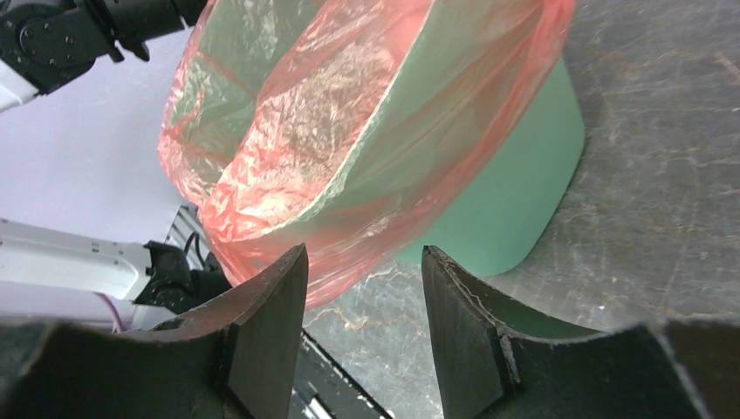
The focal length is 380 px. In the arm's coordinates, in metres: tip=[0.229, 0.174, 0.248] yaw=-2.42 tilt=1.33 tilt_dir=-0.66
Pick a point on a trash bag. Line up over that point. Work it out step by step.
Trash bag: at (327, 161)
Spot straight below the gripper: (539, 310)
Offset right in the image ≈ -0.001 m
Offset up in the image ≈ 0.031 m
Image right, in the arm's axes = (cos(yaw), sin(yaw)) = (cos(-2.42), sin(-2.42)) = (-0.751, -0.661)
Image up, in the arm's axes = (-sin(yaw), cos(yaw)) = (0.661, -0.751)
Move = offset right × image right + offset up × image up = -0.001 × (-0.751, -0.661) + 0.031 × (0.661, -0.751) = (0.021, -0.023) m
Target = tip + move = (0.229, 0.174) + (0.021, -0.023) = (0.250, 0.151) m
Length of the move = √(0.021² + (-0.023)²) = 0.031 m
Lined up already (within 0.02 m)? 0.031 ≥ 0.02, so no
